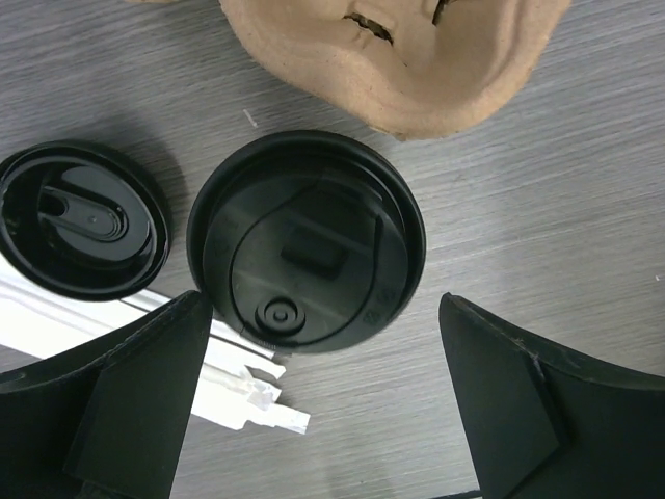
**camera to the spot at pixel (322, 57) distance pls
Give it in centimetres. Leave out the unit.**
13.1

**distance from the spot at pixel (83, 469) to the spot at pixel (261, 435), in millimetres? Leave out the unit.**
262

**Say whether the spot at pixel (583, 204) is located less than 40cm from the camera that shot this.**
yes

